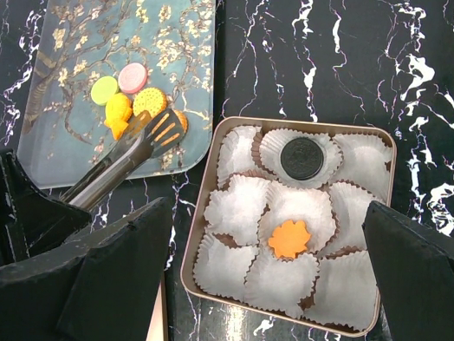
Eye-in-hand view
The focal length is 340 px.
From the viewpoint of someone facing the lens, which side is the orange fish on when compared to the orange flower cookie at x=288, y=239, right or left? right
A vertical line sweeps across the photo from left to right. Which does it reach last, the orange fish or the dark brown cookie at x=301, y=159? the dark brown cookie
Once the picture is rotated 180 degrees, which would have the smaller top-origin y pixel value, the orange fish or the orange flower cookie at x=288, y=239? the orange flower cookie
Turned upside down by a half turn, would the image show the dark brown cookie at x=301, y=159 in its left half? yes
